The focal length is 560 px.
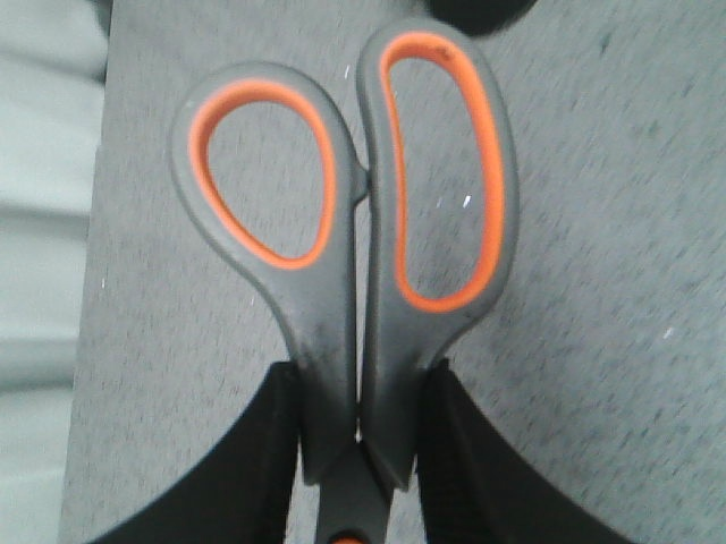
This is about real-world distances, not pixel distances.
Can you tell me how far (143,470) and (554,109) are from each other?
15.79 inches

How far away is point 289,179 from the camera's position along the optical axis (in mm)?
427

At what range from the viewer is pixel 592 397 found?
0.302 metres

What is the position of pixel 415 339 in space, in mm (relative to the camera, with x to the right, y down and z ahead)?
(10, 18, 111)

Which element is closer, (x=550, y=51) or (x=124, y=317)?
(x=550, y=51)

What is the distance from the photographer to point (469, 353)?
338 mm

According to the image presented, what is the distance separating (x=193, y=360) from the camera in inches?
17.32

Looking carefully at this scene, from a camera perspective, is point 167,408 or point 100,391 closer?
point 167,408

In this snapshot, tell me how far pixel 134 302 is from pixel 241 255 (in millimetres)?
413

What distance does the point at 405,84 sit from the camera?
39.2 cm

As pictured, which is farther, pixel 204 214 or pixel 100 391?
pixel 100 391

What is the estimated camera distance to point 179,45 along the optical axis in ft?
1.691

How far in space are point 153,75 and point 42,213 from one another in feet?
0.524

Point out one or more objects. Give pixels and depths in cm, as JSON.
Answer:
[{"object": "scissors", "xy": [353, 237], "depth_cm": 11.6}]

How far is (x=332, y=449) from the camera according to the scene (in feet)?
0.353

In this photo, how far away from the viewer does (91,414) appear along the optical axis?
0.483 m

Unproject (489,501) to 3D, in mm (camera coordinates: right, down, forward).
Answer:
(16, 31, 70)

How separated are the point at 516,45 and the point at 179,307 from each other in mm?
319
